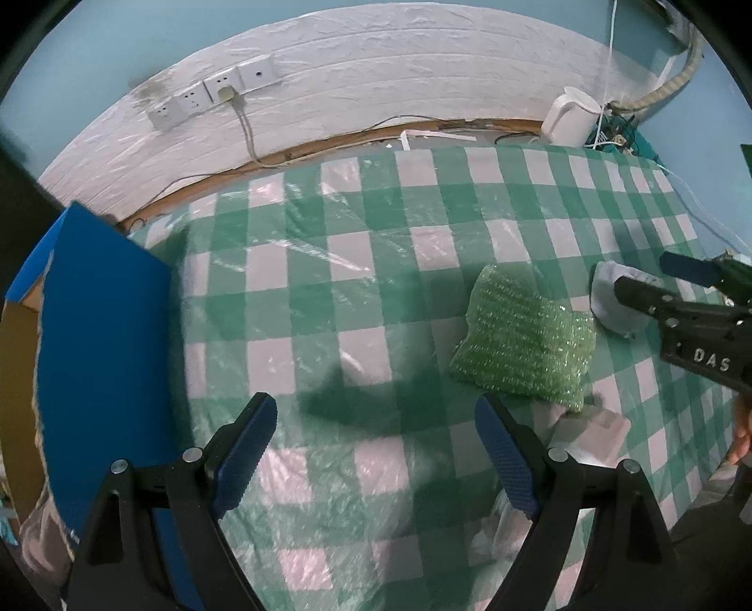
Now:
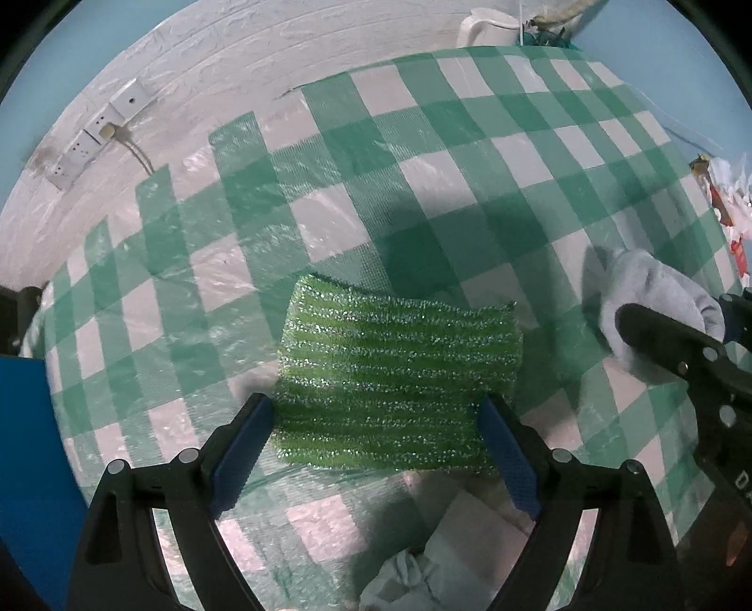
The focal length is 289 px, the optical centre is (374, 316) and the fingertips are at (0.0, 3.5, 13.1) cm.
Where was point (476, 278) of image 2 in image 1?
[577, 298]
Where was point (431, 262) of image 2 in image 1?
[557, 282]
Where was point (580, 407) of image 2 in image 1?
[622, 388]
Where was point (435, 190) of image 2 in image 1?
[561, 241]
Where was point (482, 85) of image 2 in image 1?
[590, 181]
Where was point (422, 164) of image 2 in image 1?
[557, 224]
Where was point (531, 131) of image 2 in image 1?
[612, 218]
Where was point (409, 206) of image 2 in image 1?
[549, 247]
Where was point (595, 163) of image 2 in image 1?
[644, 247]
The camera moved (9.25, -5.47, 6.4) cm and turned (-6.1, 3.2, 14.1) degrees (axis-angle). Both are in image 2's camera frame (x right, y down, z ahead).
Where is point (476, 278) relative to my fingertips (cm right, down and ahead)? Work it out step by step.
Same point in image 1: (577, 298)
Lens distortion: too large to triangulate
Estimated depth: about 12.7 cm
Right of the camera: about 4.7 cm
Down from the camera: about -1.8 cm
Offset = (right, down, depth) - fingertips = (4.7, -1.8, 12.7) - (0.0, 3.5, 13.1) = (4.7, -5.3, -0.4) cm
Is that point where the fingertips would close? no
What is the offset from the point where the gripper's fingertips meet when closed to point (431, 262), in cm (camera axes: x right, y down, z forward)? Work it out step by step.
Same point in image 1: (557, 282)
Lens distortion: too large to triangulate
Estimated depth: about 12.8 cm
Right of the camera = (x - centre x) * depth / focal length = (431 - 374) * 12.8 / 289 = 2.5 cm
Down from the camera = (y - centre y) * depth / focal length = (262 - 316) * 12.8 / 289 = -2.4 cm
Offset = (right, down, depth) - fingertips = (2.5, -2.4, 12.8) - (0.0, 3.5, 13.1) = (2.5, -5.9, -0.3) cm
Is that point where the fingertips would close? no
